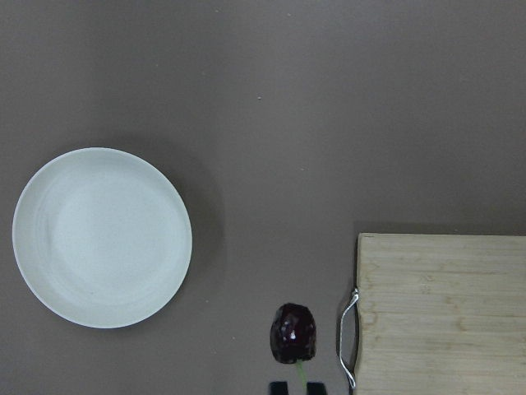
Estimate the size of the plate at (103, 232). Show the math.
True size ≈ 19.4 cm
Opposite edges: (101, 148), (101, 327)
Size in pixels = 327 − 148 = 179 px
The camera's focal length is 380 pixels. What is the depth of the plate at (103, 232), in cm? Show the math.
Distance = focal length × true size ÷ size in pixels = 380 × 19.4 ÷ 179 = 41.2 cm
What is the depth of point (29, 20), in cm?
41.7
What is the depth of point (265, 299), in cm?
43.5
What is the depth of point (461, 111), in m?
0.42
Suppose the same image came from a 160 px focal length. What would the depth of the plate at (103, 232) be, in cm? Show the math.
Distance = focal length × true size ÷ size in pixels = 160 × 19.4 ÷ 179 = 17.3 cm
